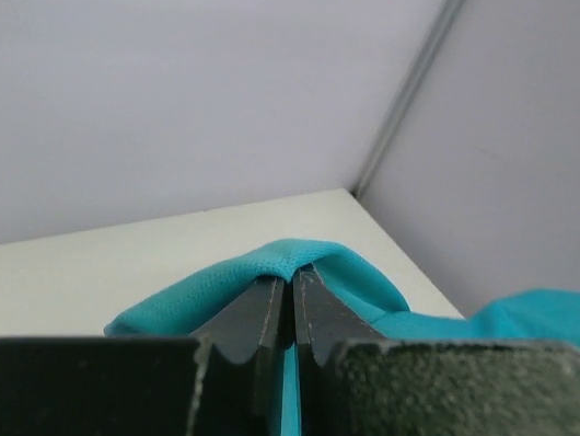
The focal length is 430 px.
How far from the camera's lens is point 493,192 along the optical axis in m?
0.873

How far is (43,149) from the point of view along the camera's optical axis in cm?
62.7

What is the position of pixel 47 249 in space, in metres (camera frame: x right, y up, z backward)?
(-0.398, -0.051, -0.694)

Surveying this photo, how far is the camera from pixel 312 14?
2.315 feet

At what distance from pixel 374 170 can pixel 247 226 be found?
1.357ft

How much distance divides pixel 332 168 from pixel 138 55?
55.4cm

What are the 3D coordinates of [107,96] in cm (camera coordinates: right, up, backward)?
(-27.0, 17.8, -62.3)

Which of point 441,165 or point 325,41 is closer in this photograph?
point 325,41

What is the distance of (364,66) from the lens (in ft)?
2.829

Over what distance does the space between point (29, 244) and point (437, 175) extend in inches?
32.28

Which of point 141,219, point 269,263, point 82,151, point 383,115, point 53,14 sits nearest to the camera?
point 269,263

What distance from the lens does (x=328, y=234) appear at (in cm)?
94.8

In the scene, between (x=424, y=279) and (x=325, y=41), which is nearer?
(x=325, y=41)

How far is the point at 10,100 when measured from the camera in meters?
0.556

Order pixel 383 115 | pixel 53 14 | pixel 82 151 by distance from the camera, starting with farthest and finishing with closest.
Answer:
pixel 383 115, pixel 82 151, pixel 53 14

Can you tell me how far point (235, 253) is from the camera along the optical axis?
817 millimetres

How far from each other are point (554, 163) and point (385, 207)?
1.370ft

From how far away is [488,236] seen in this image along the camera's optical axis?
0.892 metres

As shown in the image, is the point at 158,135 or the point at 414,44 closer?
the point at 158,135

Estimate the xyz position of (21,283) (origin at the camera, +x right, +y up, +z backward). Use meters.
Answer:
(-0.406, -0.098, -0.639)

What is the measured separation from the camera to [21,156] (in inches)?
24.31

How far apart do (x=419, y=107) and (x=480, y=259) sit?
0.364 meters

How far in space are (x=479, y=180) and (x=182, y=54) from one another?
0.634 m
